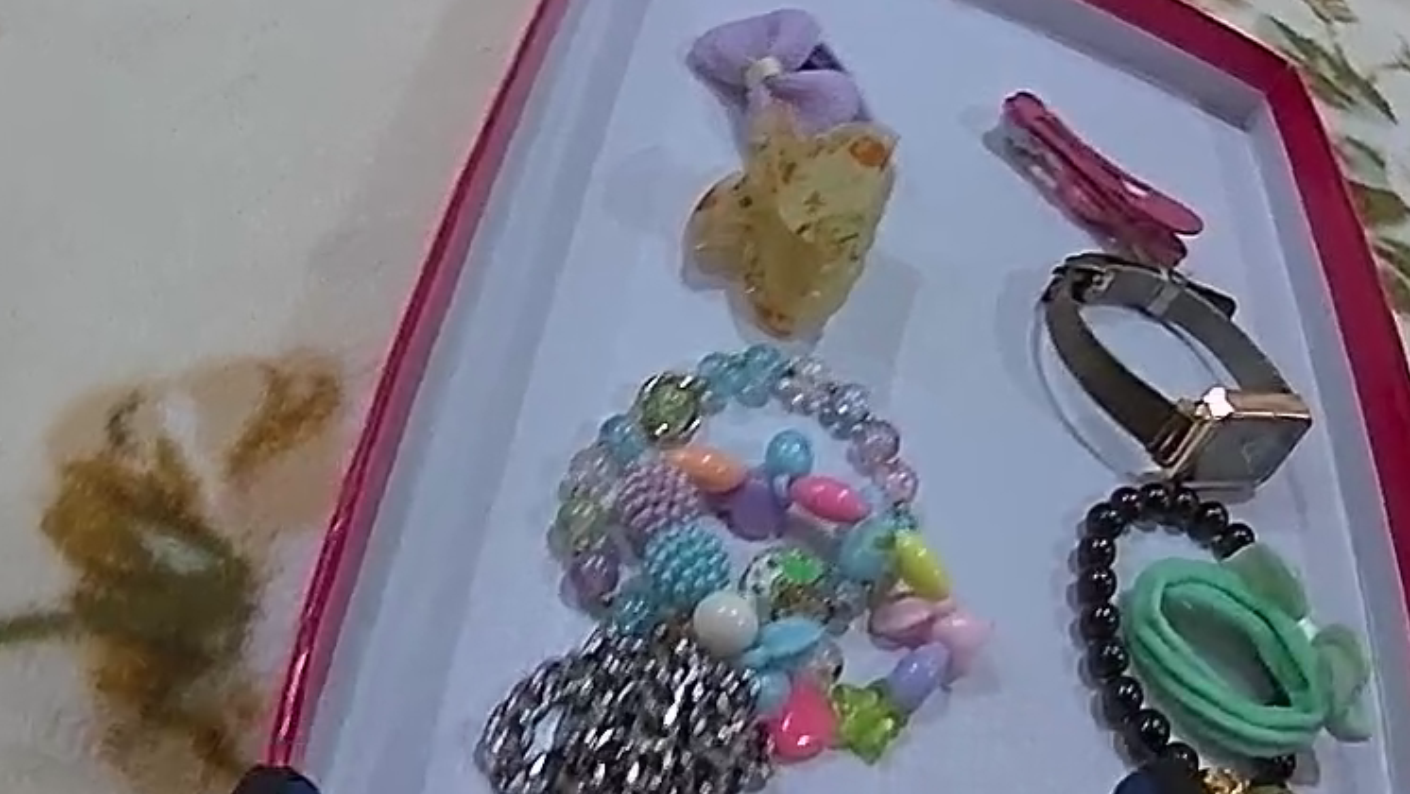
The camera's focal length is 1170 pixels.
Query: Starting at the yellow charm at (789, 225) and applying the offset to the pink hair clip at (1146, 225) twice, on which side of the pink hair clip do you land, left or right?
Result: right
Query: If the camera photo were rotated 360 degrees, which side of the yellow charm would the pink hair clip appear on: left or right?
Result: right
Query: If this picture were rotated 90 degrees clockwise, which of the metal-banded wristwatch or the yellow charm would be further left?
Result: the metal-banded wristwatch
Query: Starting from the middle of the photo, should the arm slide left or right to touch the metal-banded wristwatch?
Result: right
Query: If this photo were cut into a left photo and a right photo, which one, left or right, would the metal-banded wristwatch mostly fit into?
Result: right
